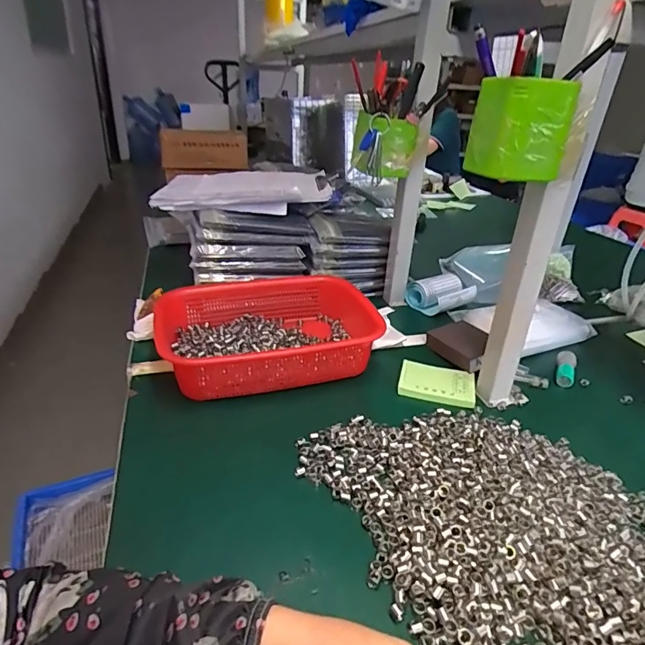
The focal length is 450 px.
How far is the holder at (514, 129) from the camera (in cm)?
41.5
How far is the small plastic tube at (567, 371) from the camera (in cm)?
62.9
